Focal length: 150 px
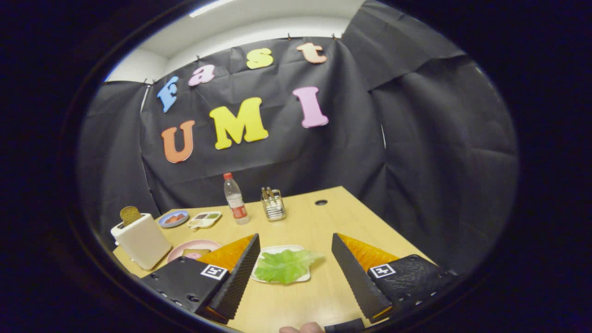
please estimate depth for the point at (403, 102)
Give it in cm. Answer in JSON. {"result_cm": 56.7}
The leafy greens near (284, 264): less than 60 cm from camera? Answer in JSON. {"result": true}
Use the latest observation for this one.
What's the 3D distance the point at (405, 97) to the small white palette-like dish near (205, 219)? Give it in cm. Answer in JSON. {"result_cm": 121.3}
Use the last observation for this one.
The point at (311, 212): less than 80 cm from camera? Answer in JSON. {"result": true}
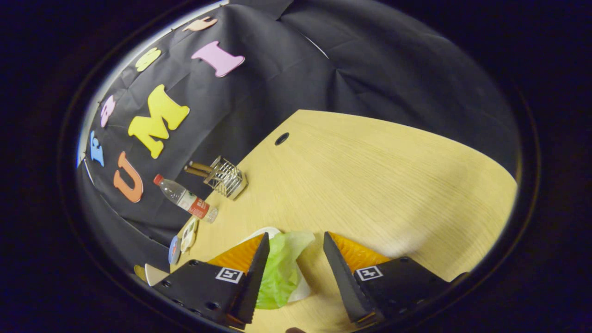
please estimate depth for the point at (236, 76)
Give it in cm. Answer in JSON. {"result_cm": 52.2}
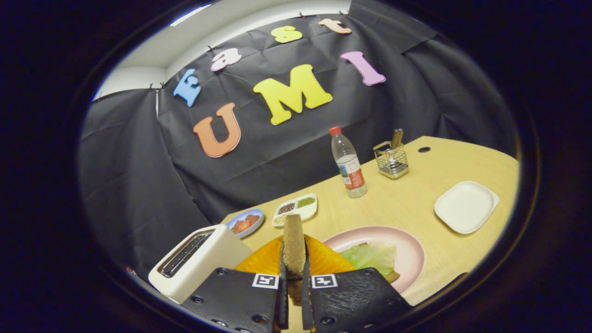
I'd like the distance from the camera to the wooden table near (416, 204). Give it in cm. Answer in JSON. {"result_cm": 25.5}
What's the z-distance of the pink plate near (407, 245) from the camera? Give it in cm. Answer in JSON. {"result_cm": 16.3}
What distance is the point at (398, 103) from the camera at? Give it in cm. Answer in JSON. {"result_cm": 65.8}
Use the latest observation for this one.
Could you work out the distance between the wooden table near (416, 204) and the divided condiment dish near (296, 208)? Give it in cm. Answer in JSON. {"result_cm": 38.0}
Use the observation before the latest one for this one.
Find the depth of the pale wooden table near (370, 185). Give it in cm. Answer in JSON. {"result_cm": 17.1}
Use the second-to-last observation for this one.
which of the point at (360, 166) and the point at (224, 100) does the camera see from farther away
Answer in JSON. {"result": "point at (224, 100)"}
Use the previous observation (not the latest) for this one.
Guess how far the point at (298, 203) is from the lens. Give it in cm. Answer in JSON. {"result_cm": 22.6}
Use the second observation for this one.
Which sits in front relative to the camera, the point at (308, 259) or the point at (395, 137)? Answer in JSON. {"result": "point at (308, 259)"}
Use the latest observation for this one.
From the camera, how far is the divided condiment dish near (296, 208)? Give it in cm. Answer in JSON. {"result_cm": 50.0}
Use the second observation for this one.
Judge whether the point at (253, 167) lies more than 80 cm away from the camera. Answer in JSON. {"result": false}
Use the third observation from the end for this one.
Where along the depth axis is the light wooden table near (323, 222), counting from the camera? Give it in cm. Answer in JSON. {"result_cm": 45.4}
